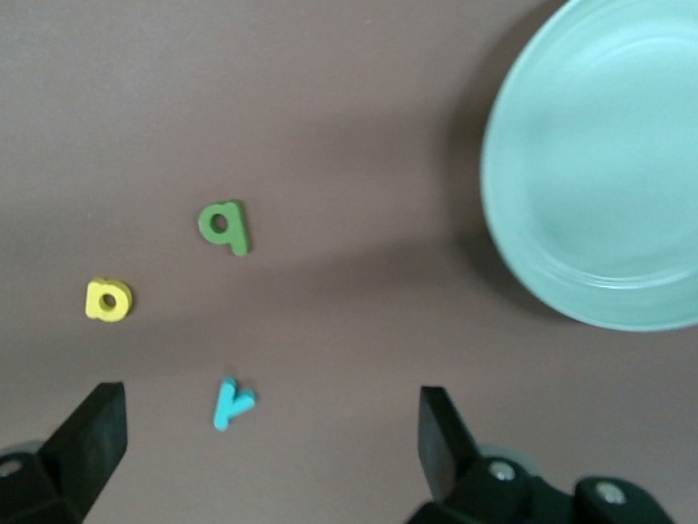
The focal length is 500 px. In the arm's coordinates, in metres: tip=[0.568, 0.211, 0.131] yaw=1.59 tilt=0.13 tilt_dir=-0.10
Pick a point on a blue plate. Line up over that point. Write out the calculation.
Blue plate: pixel (600, 154)
Where the gripper would land: (292, 260)
Offset right in the image: about 0.172 m
Offset up in the image: about 0.061 m
Image right, in the arm's axes = (cos(yaw), sin(yaw)) = (cos(1.59), sin(1.59)) = (-0.019, 1.000)
Image up, in the arm's axes = (-sin(yaw), cos(yaw)) = (-1.000, -0.019)
Move = offset right * image right + offset up * image up = 0.172 * (-0.019, 1.000) + 0.061 * (-1.000, -0.019) = (-0.064, 0.171) m
Target = tip + move = (0.568, 0.211) + (-0.064, 0.171) = (0.504, 0.382) m
Distance to move = sqrt((-0.064)^2 + 0.171^2) = 0.183 m
Lined up to begin with (within 0.02 m)? 0.183 >= 0.02, so no
